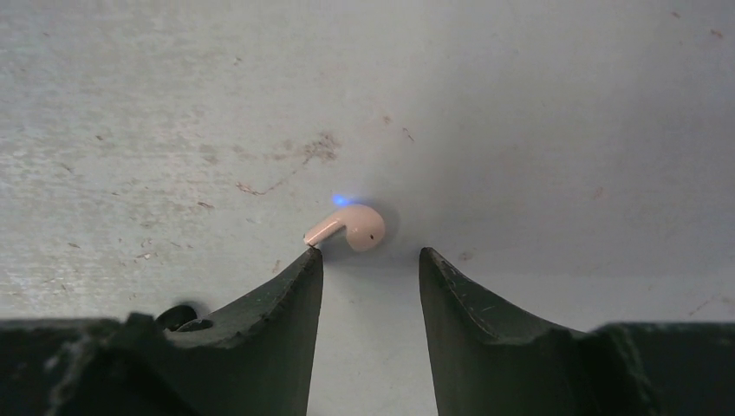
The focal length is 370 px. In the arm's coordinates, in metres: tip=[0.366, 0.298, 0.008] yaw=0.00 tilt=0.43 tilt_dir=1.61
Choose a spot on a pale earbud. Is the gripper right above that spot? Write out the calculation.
Pale earbud: pixel (358, 218)
Going straight down, the gripper lands at: (368, 251)
Gap right in the picture ≈ -0.004 m
Gap up in the picture ≈ 0.017 m
Picture right, in the arm's axes = (cos(yaw), sin(yaw)) = (cos(0.00), sin(0.00)) = (1.000, 0.000)
Picture up, in the arm's axes = (-sin(yaw), cos(yaw)) = (0.000, 1.000)
Move = gap right × picture right + gap up × picture up = -0.004 × (1.000, 0.000) + 0.017 × (0.000, 1.000) = (-0.004, 0.017) m
Target = tip + move = (0.366, 0.298) + (-0.004, 0.017) = (0.362, 0.315) m
Distance to move = √((-0.004)² + 0.017²) = 0.017 m
Lined up (within 0.02 m)? 0.017 < 0.02, so yes
